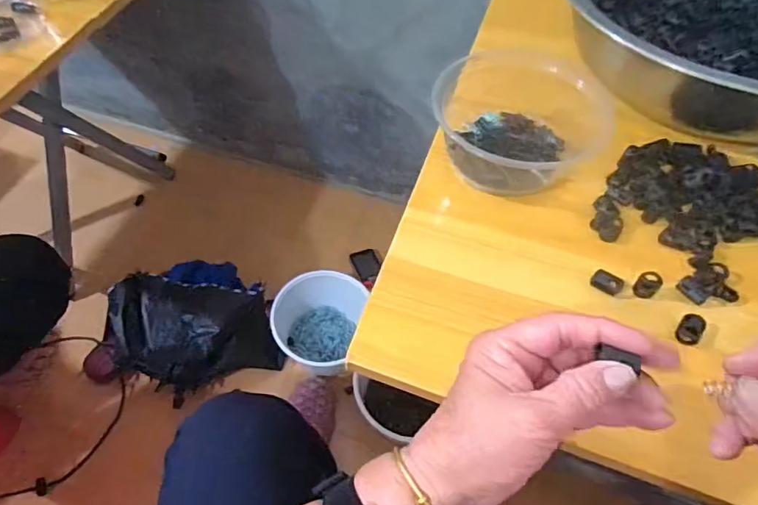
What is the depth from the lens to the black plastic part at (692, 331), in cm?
33.1
